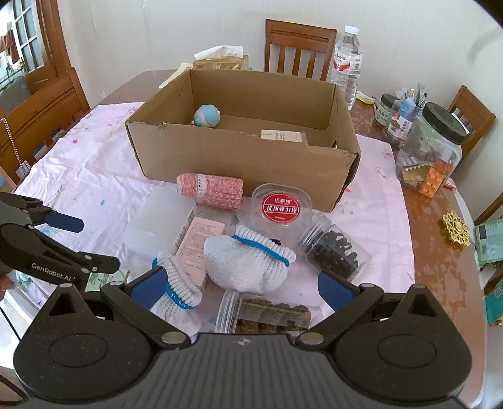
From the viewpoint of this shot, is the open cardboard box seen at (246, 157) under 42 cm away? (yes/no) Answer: Yes.
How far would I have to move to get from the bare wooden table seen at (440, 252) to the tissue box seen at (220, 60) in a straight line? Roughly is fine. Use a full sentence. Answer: The straight-line distance between the bare wooden table seen at (440, 252) and the tissue box seen at (220, 60) is 64 cm.
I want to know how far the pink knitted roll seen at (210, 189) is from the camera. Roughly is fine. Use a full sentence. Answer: The camera depth at the pink knitted roll seen at (210, 189) is 26 cm.
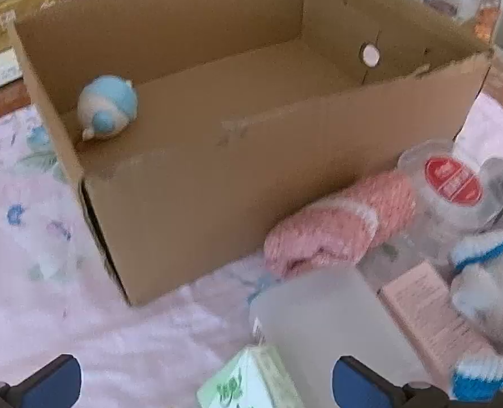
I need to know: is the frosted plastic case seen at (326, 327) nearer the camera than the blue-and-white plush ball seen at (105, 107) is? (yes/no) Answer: Yes.
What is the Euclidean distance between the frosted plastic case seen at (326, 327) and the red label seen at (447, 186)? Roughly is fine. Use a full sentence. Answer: From the frosted plastic case seen at (326, 327) to the red label seen at (447, 186) it is 14 cm.
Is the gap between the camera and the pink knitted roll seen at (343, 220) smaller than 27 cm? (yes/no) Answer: Yes.
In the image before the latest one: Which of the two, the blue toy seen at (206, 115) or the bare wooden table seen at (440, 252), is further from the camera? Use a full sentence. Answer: In terms of distance to the camera, between the blue toy seen at (206, 115) and the bare wooden table seen at (440, 252) the larger belongs to the blue toy.
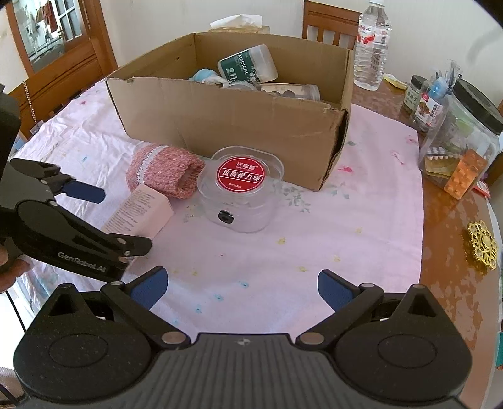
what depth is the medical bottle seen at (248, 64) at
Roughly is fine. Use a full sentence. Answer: The distance between the lens and the medical bottle seen at (248, 64) is 31 cm.
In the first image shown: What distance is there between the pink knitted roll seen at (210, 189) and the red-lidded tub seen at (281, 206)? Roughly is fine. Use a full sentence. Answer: The distance from the pink knitted roll seen at (210, 189) to the red-lidded tub seen at (281, 206) is 8 cm.
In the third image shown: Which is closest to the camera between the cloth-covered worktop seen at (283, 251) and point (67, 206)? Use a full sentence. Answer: The nearer to the camera, of the cloth-covered worktop seen at (283, 251) and point (67, 206), is the cloth-covered worktop seen at (283, 251).
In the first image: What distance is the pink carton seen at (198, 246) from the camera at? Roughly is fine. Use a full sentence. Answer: The range from the camera to the pink carton seen at (198, 246) is 25 cm.
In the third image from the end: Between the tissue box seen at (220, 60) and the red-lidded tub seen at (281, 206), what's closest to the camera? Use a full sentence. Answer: Comparing how far the tissue box seen at (220, 60) and the red-lidded tub seen at (281, 206) are from the camera, the nearer is the red-lidded tub.
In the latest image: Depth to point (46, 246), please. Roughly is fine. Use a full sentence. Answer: Point (46, 246) is at a depth of 10 cm.
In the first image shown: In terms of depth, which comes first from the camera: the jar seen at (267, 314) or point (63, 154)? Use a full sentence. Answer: Looking at the jar seen at (267, 314) and point (63, 154), what sits nearer the lens is the jar seen at (267, 314).
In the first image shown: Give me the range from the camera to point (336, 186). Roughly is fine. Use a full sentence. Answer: The photo places point (336, 186) at a depth of 27 cm.
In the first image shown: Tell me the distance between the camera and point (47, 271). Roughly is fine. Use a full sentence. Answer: The camera sees point (47, 271) at a depth of 12 cm.
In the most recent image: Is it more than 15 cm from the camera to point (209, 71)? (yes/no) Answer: Yes.
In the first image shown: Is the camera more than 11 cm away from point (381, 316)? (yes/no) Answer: No.
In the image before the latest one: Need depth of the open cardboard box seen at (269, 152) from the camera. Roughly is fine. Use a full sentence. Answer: In camera coordinates, the open cardboard box seen at (269, 152) has a depth of 19 cm.
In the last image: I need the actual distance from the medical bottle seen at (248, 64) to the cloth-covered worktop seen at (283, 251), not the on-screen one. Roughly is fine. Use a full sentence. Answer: The real-world distance between the medical bottle seen at (248, 64) and the cloth-covered worktop seen at (283, 251) is approximately 29 cm.
